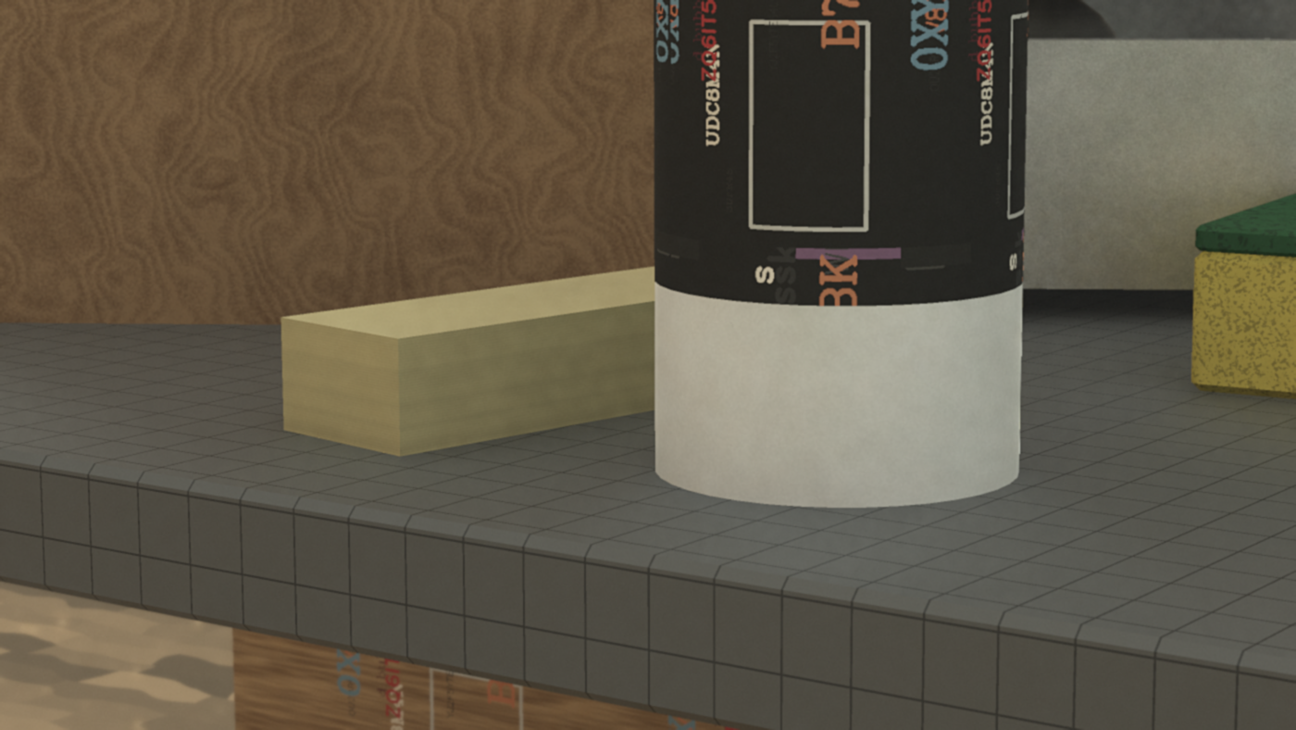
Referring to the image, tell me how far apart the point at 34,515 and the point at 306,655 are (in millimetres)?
1237

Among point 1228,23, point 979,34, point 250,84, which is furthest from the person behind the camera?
point 1228,23

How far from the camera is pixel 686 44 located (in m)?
0.58

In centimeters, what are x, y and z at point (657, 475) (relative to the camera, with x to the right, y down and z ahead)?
(0.2, 2.3, 61.0)

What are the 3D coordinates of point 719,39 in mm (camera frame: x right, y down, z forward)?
(14, -63, 573)

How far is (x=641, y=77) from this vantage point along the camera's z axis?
789mm

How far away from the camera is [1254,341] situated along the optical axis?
693 millimetres

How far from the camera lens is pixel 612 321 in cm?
66.8

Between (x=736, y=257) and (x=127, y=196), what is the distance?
0.909 ft

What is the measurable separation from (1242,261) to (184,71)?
29.0 centimetres

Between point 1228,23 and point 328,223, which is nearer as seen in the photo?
point 328,223

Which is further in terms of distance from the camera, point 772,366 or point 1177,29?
point 1177,29

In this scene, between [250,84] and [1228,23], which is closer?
[250,84]

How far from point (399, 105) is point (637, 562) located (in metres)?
0.28

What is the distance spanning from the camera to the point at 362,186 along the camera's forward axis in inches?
31.43

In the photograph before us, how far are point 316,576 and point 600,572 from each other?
0.07 metres

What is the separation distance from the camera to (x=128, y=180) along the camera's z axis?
2.631 feet

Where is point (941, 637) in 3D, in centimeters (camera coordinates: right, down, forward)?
(5.0, 4.7, 50.5)

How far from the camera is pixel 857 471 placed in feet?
1.90

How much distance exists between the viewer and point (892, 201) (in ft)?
1.87

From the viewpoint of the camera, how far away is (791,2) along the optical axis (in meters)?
0.56

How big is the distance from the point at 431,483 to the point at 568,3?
0.22m

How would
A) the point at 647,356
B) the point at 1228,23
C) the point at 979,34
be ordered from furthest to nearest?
the point at 1228,23
the point at 647,356
the point at 979,34
